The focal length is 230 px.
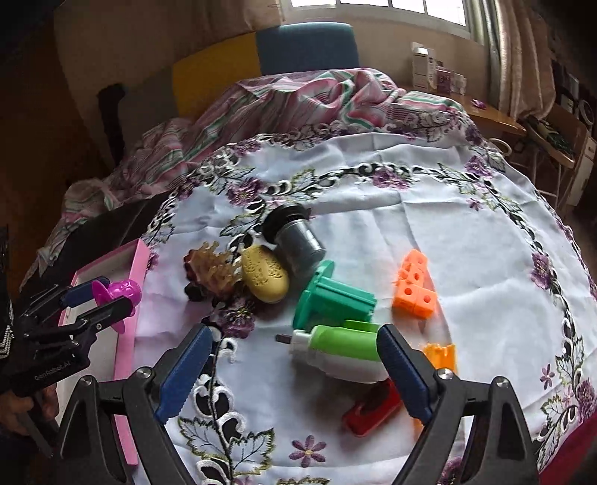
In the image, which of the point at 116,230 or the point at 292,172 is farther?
the point at 116,230

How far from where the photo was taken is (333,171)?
342mm

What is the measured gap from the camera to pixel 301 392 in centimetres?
16.6

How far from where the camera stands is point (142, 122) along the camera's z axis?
2.413 ft

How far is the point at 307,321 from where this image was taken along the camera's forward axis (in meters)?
0.190

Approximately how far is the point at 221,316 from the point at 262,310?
0.043 m

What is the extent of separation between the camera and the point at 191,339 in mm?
94

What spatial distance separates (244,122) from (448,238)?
538 millimetres

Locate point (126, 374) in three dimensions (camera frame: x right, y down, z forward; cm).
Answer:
(-17.5, 11.9, 17.1)

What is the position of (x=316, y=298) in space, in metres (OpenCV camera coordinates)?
(0.019, 0.031, 0.187)

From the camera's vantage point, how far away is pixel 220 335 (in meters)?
0.210

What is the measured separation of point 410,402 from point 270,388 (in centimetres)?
13.4

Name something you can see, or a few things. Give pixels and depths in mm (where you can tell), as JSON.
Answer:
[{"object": "box", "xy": [129, 261]}, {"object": "striped blanket", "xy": [298, 97], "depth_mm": 407}, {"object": "embroidered cloth", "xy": [447, 224], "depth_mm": 247}, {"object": "green-and-white toy", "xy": [336, 346], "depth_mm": 142}, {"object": "teal flanged block", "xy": [336, 299], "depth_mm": 182}, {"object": "black cylinder", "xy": [294, 238], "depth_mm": 222}]

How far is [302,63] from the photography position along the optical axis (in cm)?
60.6

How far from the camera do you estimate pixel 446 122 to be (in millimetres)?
321

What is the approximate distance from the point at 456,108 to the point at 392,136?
19.3 centimetres

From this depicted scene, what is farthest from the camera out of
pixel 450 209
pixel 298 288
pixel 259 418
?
pixel 450 209

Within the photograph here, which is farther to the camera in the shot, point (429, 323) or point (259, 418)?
point (429, 323)
